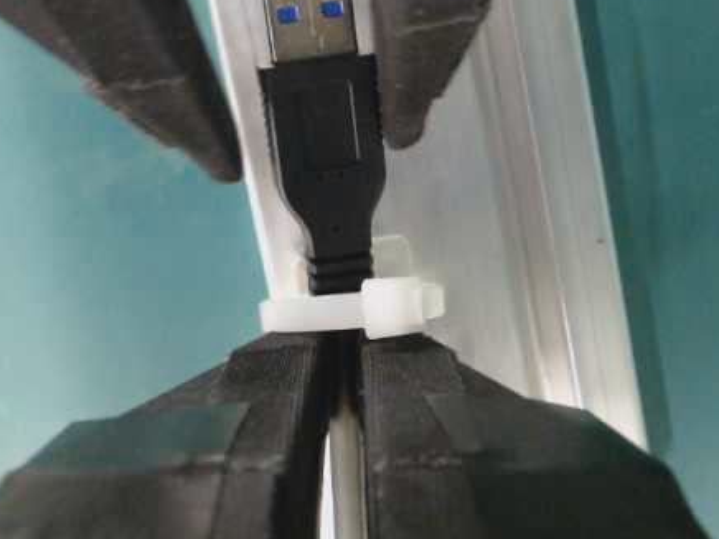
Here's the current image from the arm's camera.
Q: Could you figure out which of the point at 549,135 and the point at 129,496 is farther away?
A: The point at 549,135
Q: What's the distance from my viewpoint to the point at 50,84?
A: About 20.6cm
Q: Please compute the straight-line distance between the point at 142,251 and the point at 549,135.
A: About 8.1cm
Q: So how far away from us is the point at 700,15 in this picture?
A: About 20.5cm
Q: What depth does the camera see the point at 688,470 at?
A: About 21.3cm
